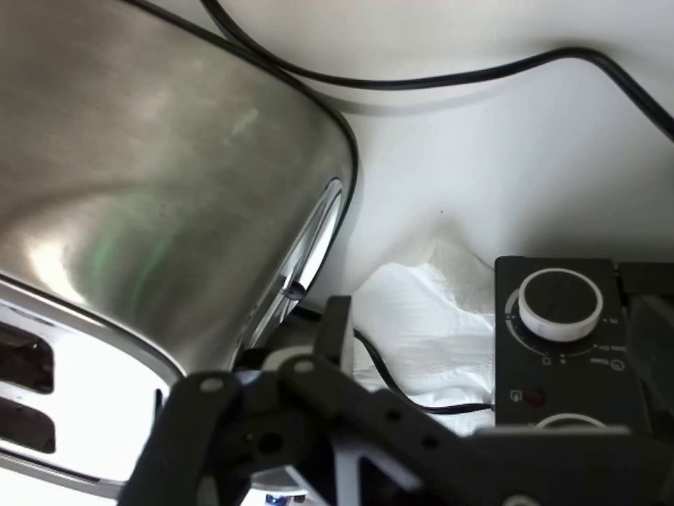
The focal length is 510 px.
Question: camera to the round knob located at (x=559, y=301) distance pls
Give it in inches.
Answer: 10.7 in

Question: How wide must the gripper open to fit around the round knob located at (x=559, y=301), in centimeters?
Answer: 4.1 cm

